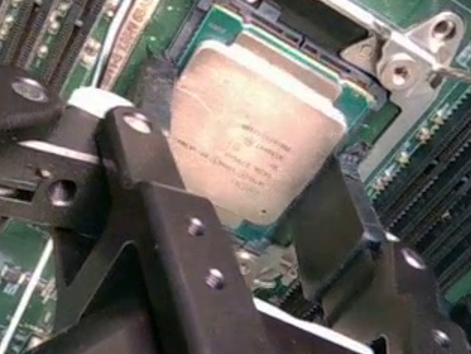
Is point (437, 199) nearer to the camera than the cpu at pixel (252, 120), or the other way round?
the cpu at pixel (252, 120)

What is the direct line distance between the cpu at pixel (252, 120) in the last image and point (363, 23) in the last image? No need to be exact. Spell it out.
three centimetres

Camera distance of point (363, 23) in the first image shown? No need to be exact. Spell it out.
thirteen centimetres

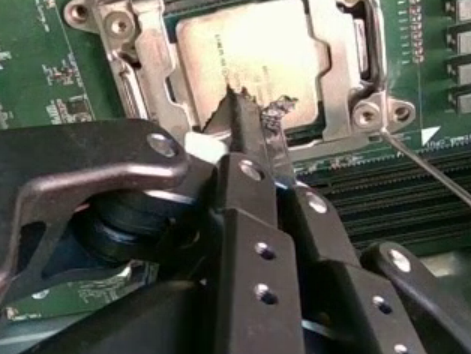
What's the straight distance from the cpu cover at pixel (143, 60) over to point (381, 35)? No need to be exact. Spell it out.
seven centimetres

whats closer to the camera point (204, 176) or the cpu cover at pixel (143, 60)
point (204, 176)

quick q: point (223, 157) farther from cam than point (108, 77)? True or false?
false

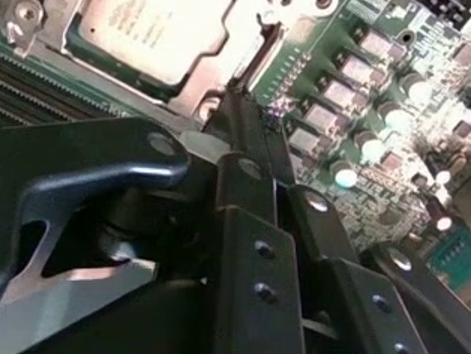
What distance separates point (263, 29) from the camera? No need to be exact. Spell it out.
twenty centimetres

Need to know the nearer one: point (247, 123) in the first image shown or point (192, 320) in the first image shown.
point (192, 320) in the first image shown

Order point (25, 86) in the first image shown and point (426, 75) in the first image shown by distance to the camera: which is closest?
point (25, 86) in the first image shown

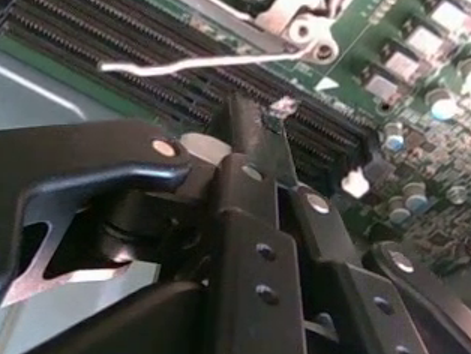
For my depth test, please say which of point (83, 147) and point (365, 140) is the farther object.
point (365, 140)

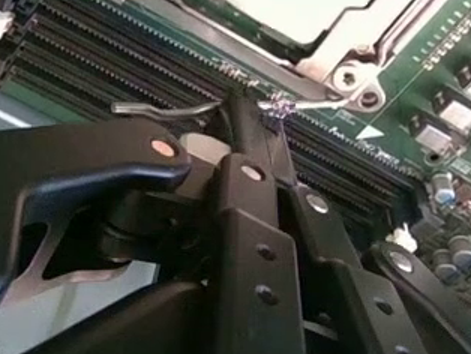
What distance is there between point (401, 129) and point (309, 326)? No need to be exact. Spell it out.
eleven centimetres

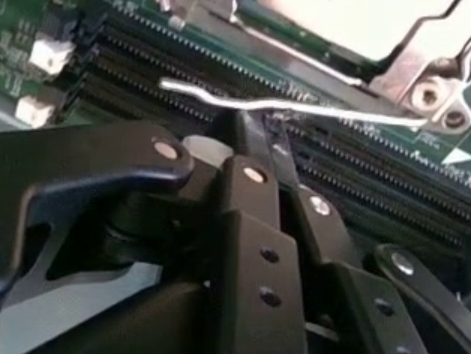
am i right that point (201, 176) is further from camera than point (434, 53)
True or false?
false

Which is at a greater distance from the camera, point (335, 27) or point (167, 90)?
point (167, 90)

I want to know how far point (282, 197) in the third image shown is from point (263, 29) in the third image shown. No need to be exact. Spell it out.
nine centimetres

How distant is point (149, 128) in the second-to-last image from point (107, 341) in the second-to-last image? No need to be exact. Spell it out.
five centimetres

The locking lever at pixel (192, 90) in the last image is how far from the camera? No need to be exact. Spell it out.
seventeen centimetres

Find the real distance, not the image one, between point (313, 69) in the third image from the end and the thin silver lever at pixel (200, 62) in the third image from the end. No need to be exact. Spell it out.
four centimetres

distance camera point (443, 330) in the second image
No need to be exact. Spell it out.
eleven centimetres

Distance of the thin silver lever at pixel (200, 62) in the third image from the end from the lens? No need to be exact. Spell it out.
twenty centimetres

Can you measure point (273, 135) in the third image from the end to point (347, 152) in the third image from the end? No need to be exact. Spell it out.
eight centimetres

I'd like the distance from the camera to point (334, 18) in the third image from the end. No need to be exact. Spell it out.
nineteen centimetres

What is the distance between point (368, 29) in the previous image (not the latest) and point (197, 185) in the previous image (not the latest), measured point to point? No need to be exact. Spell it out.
seven centimetres

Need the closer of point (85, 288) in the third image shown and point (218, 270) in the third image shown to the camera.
point (218, 270) in the third image shown

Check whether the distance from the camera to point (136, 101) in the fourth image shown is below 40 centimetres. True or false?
true

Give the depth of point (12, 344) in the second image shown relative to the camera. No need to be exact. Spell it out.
twenty-four centimetres

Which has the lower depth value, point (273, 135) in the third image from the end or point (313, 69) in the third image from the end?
point (273, 135) in the third image from the end

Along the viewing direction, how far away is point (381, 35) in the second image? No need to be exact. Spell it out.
eighteen centimetres

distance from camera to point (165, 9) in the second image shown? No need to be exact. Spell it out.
eighteen centimetres

